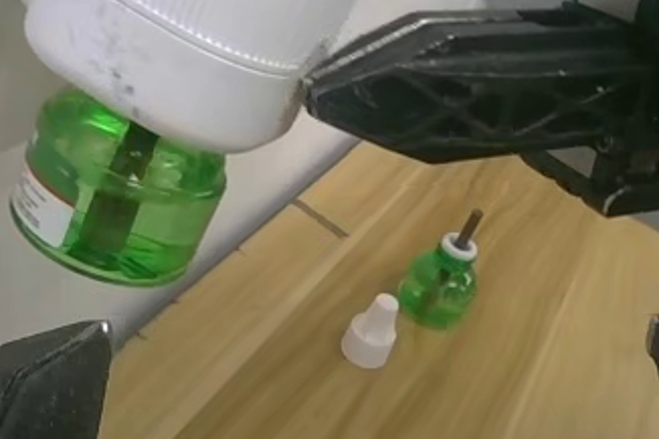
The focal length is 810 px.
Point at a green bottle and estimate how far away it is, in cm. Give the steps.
Position in the image: (437, 288)
Opposite edges: (425, 253), (476, 282)
Apparent span = √((476 - 425)² + (282 - 253)²) = 59 px
True span ≈ 3.5 cm
Depth = focal length × true span / apparent span = 810 × 3.5 / 59 = 48.1 cm
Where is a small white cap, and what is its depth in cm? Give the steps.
Position in the image: (370, 334)
Opposite edges: (357, 365), (391, 296)
Apparent span = √((391 - 357)² + (365 - 296)²) = 77 px
True span ≈ 4.3 cm
Depth = focal length × true span / apparent span = 810 × 4.3 / 77 = 45.2 cm
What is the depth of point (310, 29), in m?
0.14
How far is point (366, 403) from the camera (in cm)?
43.1
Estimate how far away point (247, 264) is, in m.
0.49
